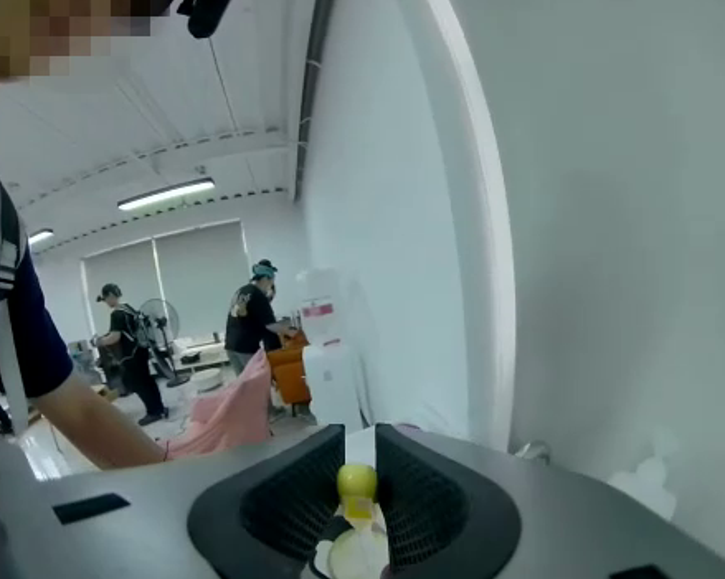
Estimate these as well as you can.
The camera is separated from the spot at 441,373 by 25.5 in.
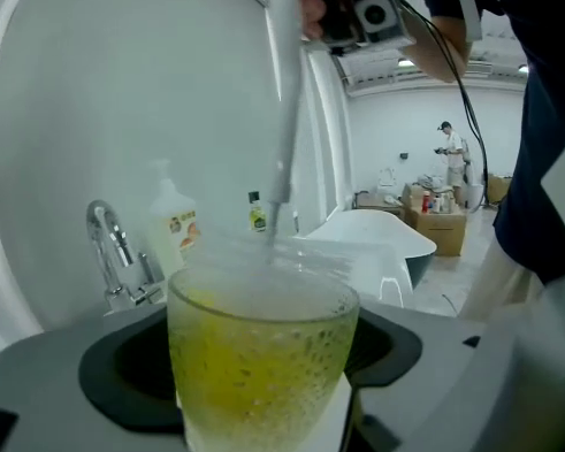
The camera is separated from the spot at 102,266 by 7.1 in.
